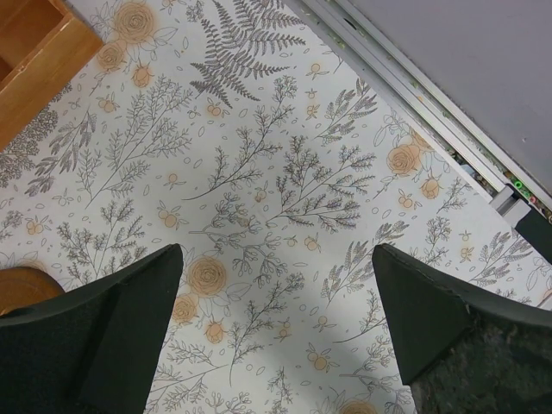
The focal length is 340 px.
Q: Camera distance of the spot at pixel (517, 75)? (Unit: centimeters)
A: 26.2 cm
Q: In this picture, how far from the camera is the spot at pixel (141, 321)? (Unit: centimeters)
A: 10.6 cm
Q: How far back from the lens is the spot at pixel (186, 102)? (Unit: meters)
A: 0.332 m
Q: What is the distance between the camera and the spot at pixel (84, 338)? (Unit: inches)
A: 3.0 in
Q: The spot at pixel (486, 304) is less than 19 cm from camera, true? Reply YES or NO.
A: YES
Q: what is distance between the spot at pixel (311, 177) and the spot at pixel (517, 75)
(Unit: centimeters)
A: 18.4 cm
